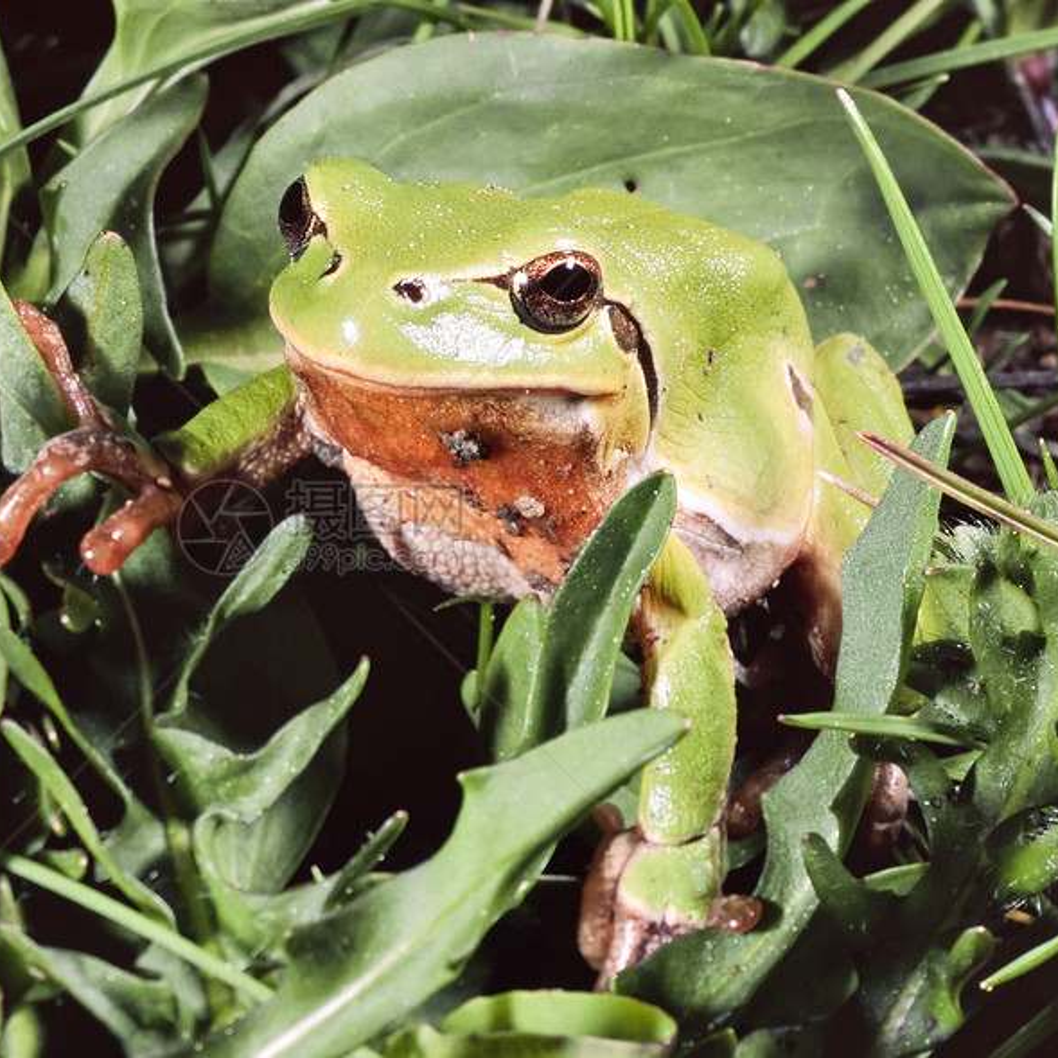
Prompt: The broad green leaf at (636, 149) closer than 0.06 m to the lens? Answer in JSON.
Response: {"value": false}

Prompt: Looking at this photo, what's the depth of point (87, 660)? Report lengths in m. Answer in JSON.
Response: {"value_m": 0.077}

